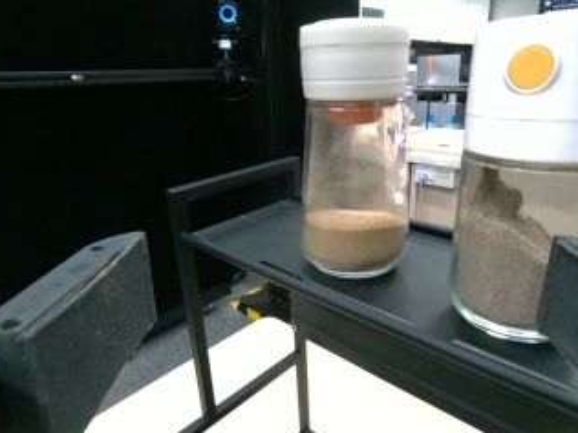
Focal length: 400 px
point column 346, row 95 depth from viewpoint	7.1 in.
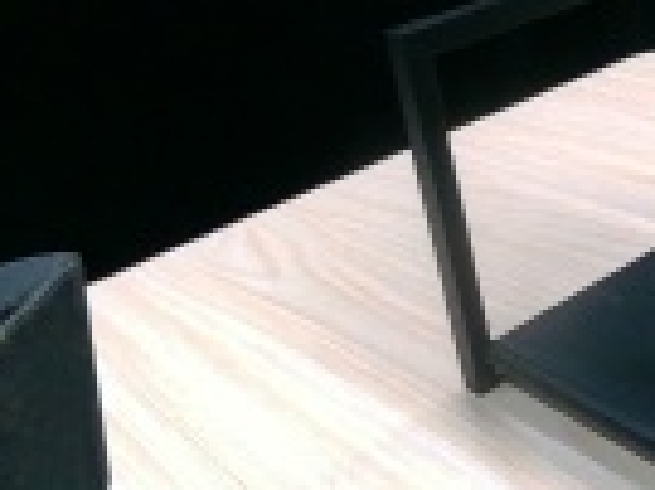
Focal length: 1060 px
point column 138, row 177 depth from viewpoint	52.6 in.
